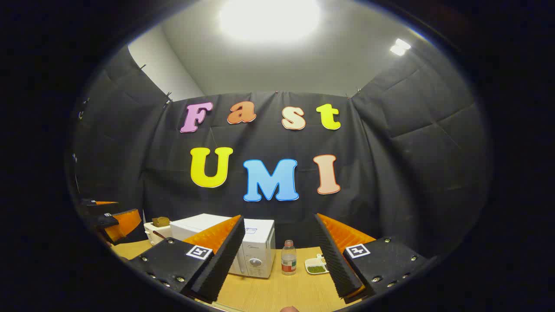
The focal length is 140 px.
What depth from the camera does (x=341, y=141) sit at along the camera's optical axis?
37.69 inches

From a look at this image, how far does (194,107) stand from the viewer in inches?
41.02

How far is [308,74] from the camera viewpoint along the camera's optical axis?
74.63 inches

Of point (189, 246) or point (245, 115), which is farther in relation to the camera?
point (245, 115)

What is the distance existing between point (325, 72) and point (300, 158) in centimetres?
189.0

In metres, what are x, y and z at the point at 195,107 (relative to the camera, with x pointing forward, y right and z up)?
(1.044, -0.752, 0.543)

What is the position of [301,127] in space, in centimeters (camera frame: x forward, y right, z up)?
(102.2, 18.2, 27.2)

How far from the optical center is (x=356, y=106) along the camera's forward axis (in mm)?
960

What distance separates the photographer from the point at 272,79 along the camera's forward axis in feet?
7.014

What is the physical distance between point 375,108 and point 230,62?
232.1 cm

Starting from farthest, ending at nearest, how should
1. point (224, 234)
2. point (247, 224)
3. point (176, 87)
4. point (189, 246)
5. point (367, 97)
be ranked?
point (176, 87) → point (367, 97) → point (247, 224) → point (224, 234) → point (189, 246)

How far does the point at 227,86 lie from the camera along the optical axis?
232.3cm

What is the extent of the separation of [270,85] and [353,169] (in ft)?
7.413

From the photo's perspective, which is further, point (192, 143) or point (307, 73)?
point (307, 73)

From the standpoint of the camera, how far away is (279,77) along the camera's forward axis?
207.6 cm

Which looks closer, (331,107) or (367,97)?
(367,97)

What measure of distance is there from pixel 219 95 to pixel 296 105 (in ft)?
2.402

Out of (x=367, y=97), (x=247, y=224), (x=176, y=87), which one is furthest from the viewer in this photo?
(x=176, y=87)

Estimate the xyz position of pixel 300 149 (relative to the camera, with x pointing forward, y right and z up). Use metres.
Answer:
(0.955, 0.157, 0.075)

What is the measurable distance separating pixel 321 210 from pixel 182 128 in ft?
4.238

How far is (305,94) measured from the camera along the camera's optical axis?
1167 millimetres

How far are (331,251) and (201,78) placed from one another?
312.0 centimetres

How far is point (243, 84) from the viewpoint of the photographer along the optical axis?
229.2 cm
